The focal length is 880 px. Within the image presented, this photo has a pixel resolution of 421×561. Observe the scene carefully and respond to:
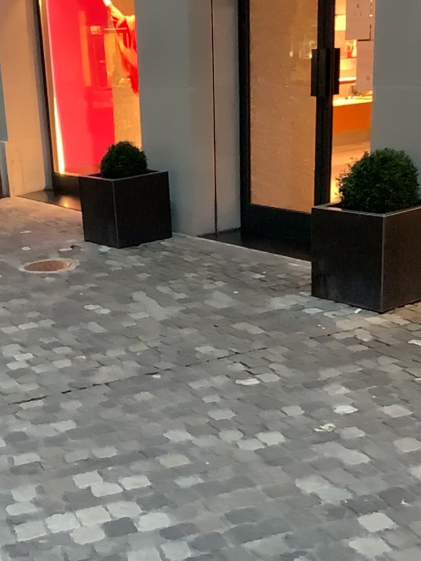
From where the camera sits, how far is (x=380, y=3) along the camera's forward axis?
492 cm

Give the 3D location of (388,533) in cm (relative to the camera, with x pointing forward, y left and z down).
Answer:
(247, -50, 72)

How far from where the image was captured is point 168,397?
357 centimetres

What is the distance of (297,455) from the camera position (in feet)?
9.87

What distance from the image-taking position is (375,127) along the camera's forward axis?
202 inches

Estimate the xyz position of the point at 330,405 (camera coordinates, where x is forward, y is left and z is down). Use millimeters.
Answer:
(3433, -465, 487)

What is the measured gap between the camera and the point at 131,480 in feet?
9.34

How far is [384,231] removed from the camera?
4.62 m

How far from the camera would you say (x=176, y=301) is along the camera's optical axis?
4.94 meters

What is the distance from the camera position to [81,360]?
13.3ft

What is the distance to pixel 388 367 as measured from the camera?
382 cm

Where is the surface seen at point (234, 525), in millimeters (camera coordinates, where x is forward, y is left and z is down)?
(2548, -73, 721)
